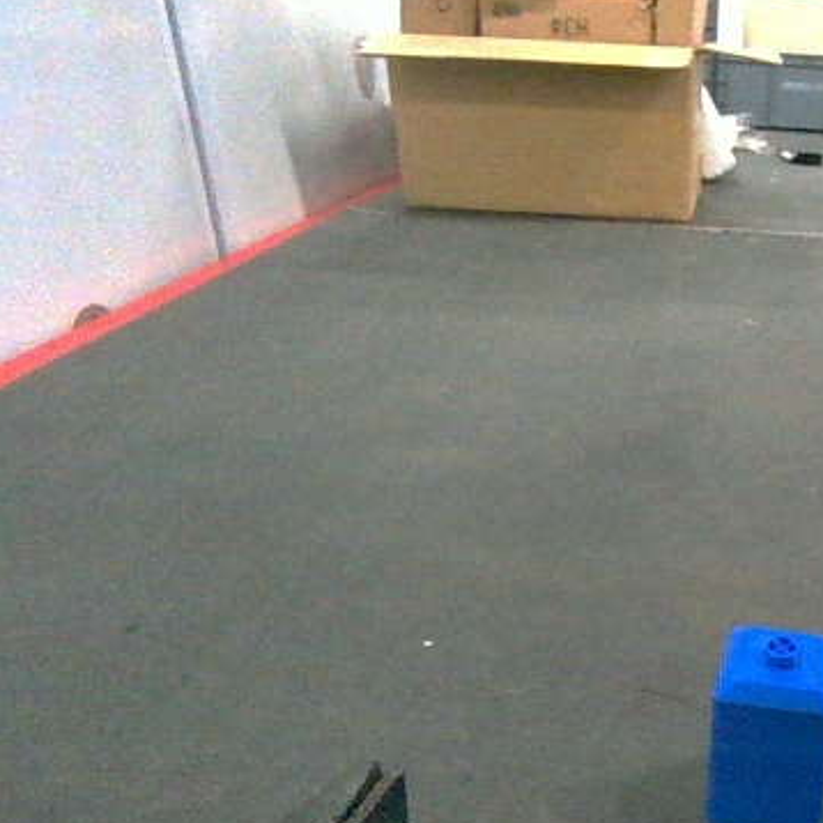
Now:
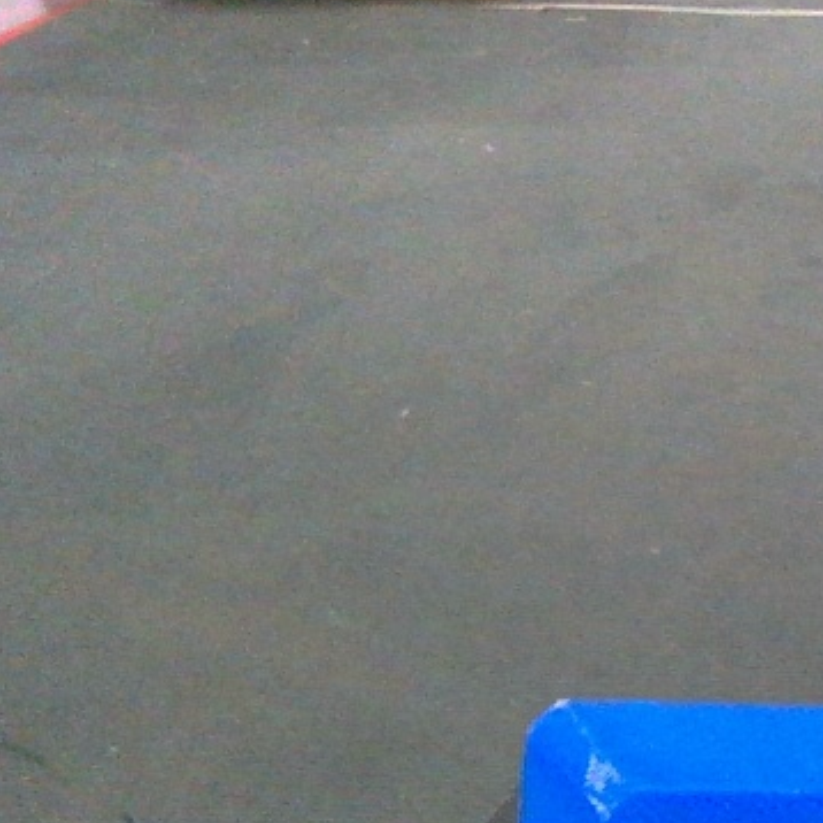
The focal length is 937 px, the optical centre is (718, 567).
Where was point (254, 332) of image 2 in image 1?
[647, 434]
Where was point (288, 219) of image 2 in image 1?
[617, 361]
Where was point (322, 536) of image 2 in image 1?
[805, 567]
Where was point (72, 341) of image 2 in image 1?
[502, 434]
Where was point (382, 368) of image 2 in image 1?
[770, 462]
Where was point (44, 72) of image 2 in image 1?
[341, 257]
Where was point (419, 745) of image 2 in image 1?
out of view
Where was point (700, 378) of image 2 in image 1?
out of view
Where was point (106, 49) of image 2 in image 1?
[380, 243]
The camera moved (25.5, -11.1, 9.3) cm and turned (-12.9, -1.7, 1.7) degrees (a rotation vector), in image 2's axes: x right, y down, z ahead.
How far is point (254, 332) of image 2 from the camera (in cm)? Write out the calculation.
In image 1: (647, 434)
Lens distortion: small
Corrected for the turn = (647, 434) rotated by (12.9, 1.7, -1.7) degrees = (664, 210)
Disparity in x = 664 - 254 = 410 px
Pixels from centre = 664 - 718 = -54 px
Depth = (focal length × move right - pixels from centre × move ahead) / disparity = (937 × 25.5 - (-54) × 9.3) / 410 = (23893.5 - (-502.2)) / 410 = 24395.7 / 410 = 59.5 cm
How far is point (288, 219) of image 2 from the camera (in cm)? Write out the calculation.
In image 1: (617, 361)
Lens distortion: small
Corrected for the turn = (617, 361) rotated by (12.9, 1.7, -1.7) degrees = (628, 128)
Disparity in x = 628 - 288 = 340 px
Pixels from centre = 628 - 718 = -90 px
Depth = (focal length × move right - pixels from centre × move ahead) / disparity = (937 × 25.5 - (-90) × 9.3) / 340 = (23893.5 - (-837)) / 340 = 24730.5 / 340 = 72.7 cm
